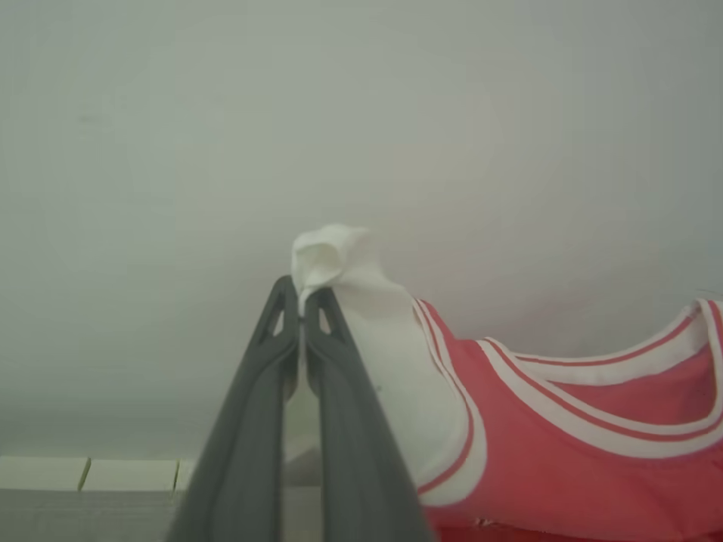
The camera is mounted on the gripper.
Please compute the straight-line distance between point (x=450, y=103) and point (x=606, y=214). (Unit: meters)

about 0.165 m

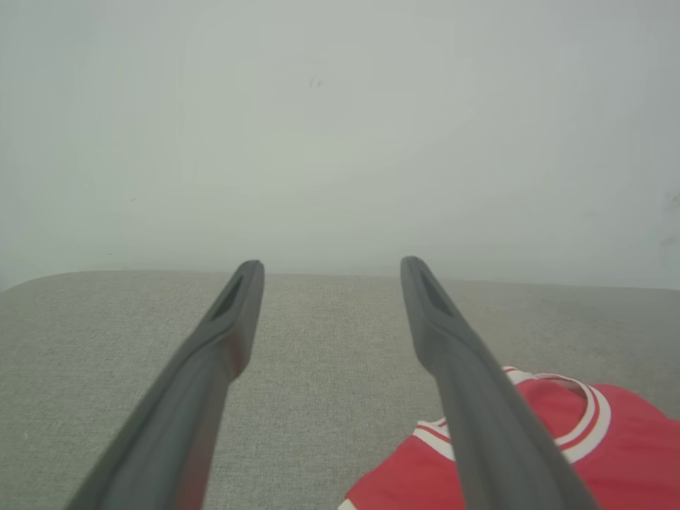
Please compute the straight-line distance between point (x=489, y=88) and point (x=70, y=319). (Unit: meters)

about 0.662 m

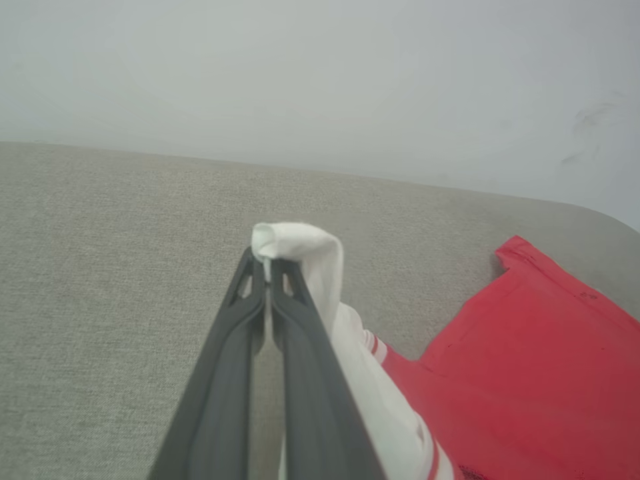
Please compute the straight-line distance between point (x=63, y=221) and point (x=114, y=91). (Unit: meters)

about 0.337 m

